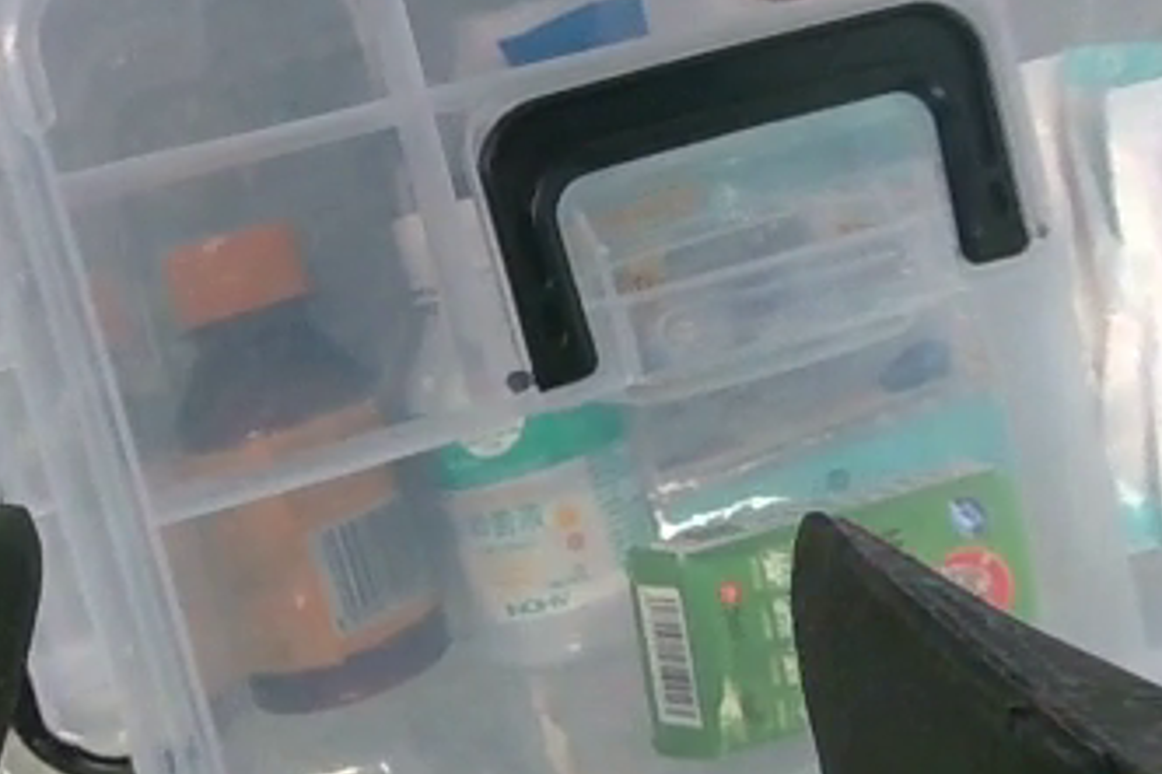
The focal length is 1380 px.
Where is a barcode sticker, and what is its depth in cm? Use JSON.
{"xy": [659, 600], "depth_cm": 20.7}
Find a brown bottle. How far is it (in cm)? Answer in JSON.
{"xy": [309, 590], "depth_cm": 19.5}
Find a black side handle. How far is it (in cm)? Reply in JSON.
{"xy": [558, 141], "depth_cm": 19.2}
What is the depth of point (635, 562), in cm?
20.6
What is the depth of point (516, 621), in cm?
20.3
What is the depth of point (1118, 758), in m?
0.081
